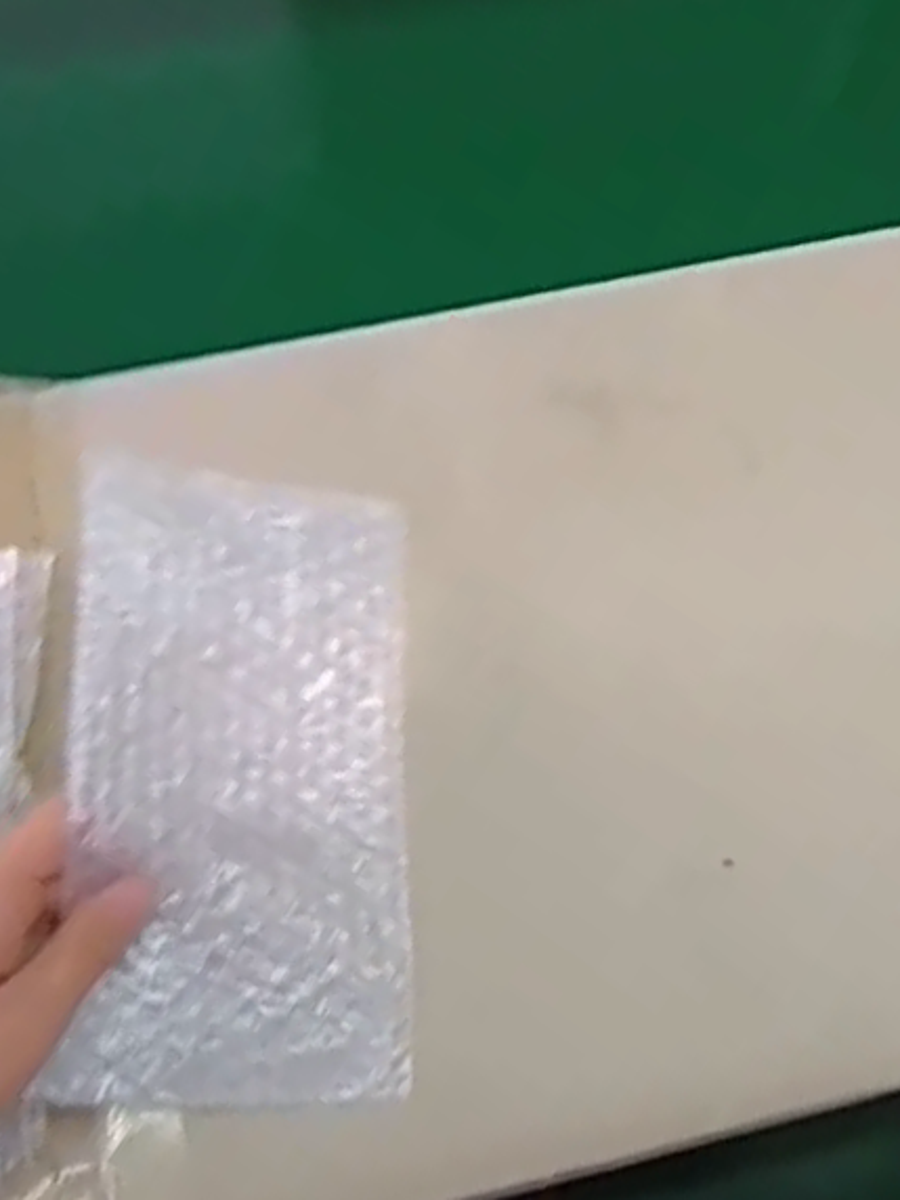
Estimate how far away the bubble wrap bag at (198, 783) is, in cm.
44.7
